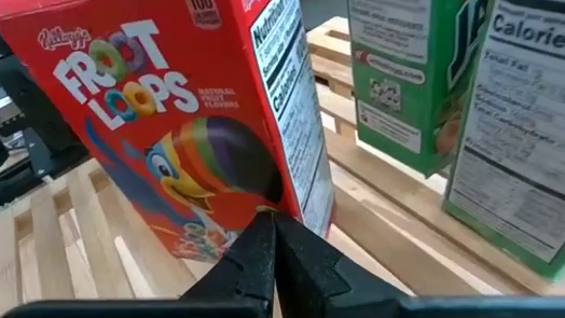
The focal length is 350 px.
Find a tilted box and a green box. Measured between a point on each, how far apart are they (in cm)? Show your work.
Tilted box: at (182, 122), depth ≈ 9.5 cm
Green box: at (495, 99), depth ≈ 9.8 cm
Difference in the image plane ≈ 8.8 cm
Depth difference = 9.8 - 9.5 = 0.3 cm
Total distance = sqrt(difference in the image plane^2 + depth difference^2) = sqrt(8.8^2 + 0.3^2) = 8.8 cm
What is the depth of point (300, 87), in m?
0.104
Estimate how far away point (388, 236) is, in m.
0.147
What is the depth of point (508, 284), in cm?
12.2
